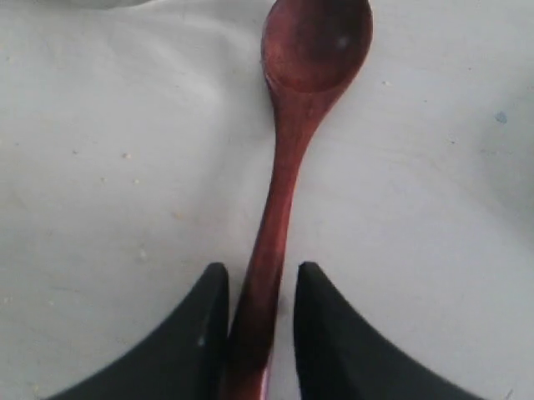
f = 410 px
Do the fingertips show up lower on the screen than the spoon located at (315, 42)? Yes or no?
Yes.

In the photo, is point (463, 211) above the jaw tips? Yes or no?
Yes.

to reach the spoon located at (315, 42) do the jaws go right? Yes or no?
yes

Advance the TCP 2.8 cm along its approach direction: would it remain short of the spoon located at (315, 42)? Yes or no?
yes

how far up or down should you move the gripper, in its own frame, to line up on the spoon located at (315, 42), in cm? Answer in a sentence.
Aligning the fingers with the spoon located at (315, 42), as seen in the wrist camera, takes a vertical move of 6.7 cm up.

